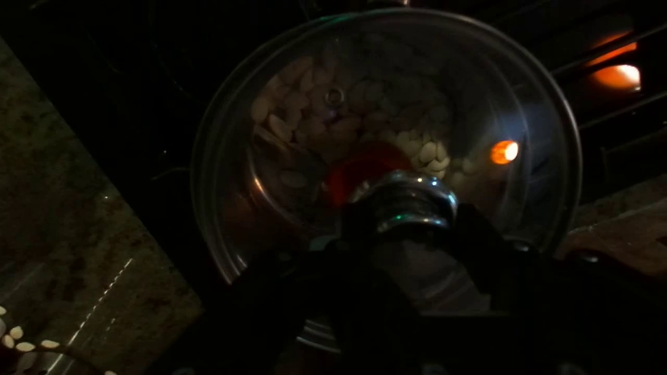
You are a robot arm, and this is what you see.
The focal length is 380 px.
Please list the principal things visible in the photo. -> Glass lid, pot, pale beans or seeds, countertop, gripper
When you look at this photo, can you tell me which of the two, the point at 648,102 or the point at 408,272, is positioned farther away from the camera that took it? -> The point at 648,102 is further.
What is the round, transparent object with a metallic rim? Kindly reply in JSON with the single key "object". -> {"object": "glass lid"}
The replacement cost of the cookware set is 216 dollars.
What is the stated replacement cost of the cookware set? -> The stated replacement cost of the cookware set is 216 dollars.
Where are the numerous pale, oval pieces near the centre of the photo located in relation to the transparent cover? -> Under the transparent cover
